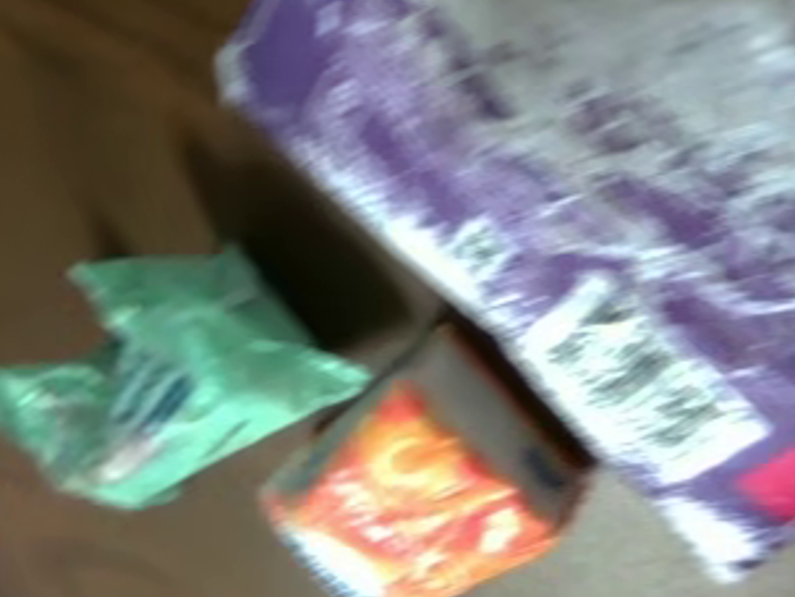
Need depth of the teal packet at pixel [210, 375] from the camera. The camera is separated from the teal packet at pixel [210, 375] by 8.3in.
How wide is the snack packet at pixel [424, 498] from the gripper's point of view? The real width of the snack packet at pixel [424, 498] is roughly 1.9in.
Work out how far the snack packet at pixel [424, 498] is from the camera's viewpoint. From the viewpoint of this photo, the snack packet at pixel [424, 498] is 7.5in away.
